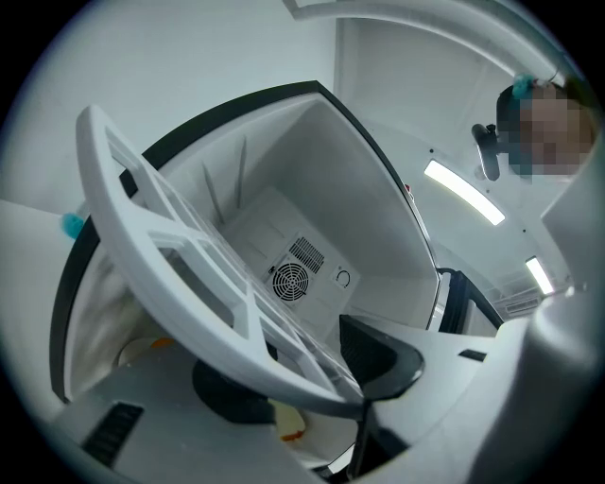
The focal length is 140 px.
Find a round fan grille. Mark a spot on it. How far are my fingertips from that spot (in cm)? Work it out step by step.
Where the fingertips would meet: at (314, 309), depth: about 11.0 cm
Round fan grille: at (290, 280), depth: about 28.3 cm
Forward = object depth - fingertip depth = 28.3 - 11.0 = 17.3 cm
Right of the fingertips: about -3.6 cm
Down from the fingertips: about 2.0 cm
Total distance = sqrt(forward^2 + right^2 + down^2) = sqrt(17.3^2 + (-3.6)^2 + 2.0^2) = 17.8 cm
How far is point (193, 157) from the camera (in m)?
0.06
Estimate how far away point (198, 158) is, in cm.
6.7
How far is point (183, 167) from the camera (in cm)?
6.2
